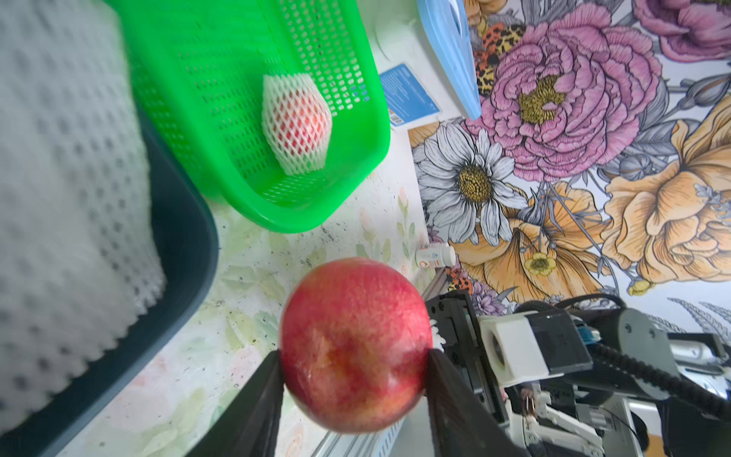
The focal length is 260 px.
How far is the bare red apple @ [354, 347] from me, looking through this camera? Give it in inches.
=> Looks like 3.2 inches.
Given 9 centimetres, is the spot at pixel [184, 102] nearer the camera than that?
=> no
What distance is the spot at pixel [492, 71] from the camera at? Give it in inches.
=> 24.9 inches.
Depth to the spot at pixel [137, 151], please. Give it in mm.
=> It's 119 millimetres away.
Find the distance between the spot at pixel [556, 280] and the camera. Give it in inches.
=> Around 25.4 inches.
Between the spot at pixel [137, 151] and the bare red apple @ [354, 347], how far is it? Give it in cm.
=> Best guess: 12.7 centimetres.
